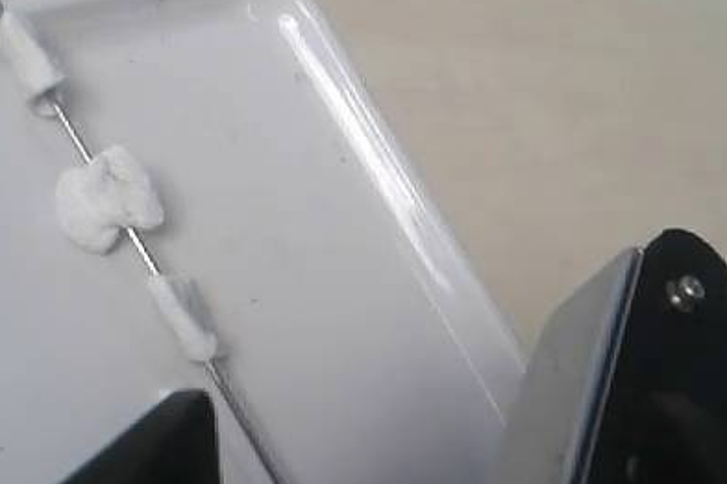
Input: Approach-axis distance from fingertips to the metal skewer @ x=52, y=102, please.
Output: 6.1 in or so.
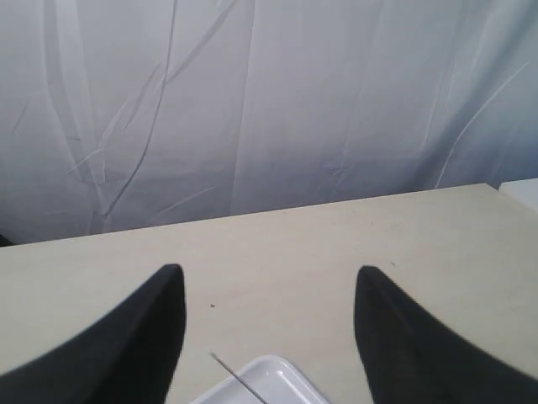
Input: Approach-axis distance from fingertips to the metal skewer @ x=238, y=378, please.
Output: 9.7 in or so.
